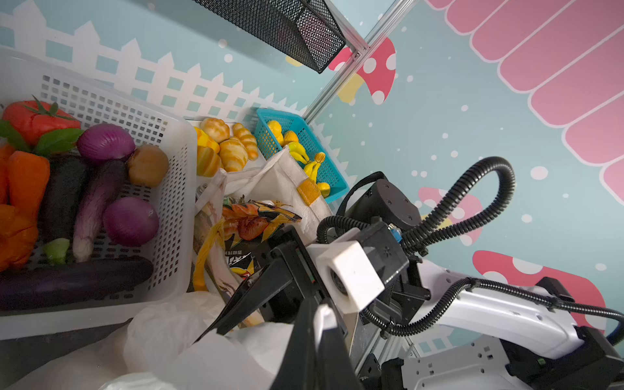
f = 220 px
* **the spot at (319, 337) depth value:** 0.072 m
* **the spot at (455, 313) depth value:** 0.253 m
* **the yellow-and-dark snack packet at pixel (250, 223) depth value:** 0.346 m
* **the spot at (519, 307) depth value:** 0.256 m
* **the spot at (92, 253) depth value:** 0.316 m
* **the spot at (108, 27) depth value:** 0.382 m
